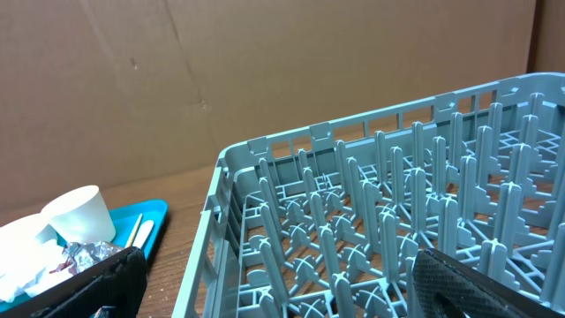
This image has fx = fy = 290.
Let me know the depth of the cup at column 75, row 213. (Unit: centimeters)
38.8
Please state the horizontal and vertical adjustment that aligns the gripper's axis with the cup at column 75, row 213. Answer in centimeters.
left: 28.2; down: 15.9
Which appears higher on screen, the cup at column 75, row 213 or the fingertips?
the cup at column 75, row 213
